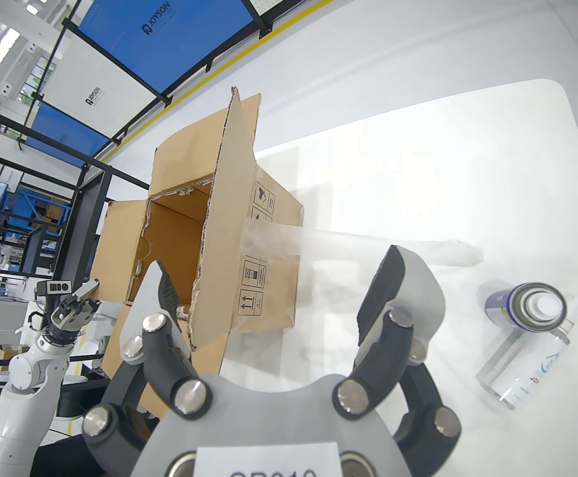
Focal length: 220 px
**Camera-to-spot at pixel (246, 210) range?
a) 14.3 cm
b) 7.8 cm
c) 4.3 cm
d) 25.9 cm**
d

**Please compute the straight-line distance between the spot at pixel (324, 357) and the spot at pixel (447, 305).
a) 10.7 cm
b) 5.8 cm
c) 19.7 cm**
c

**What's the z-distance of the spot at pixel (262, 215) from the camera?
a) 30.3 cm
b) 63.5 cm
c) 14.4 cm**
a

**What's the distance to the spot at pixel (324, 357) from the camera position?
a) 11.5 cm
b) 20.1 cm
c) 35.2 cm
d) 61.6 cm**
c

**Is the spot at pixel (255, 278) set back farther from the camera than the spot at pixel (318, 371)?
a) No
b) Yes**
a

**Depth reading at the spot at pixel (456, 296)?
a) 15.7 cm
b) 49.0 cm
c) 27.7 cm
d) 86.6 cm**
c

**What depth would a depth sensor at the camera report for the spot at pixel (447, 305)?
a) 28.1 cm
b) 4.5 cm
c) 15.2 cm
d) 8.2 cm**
a

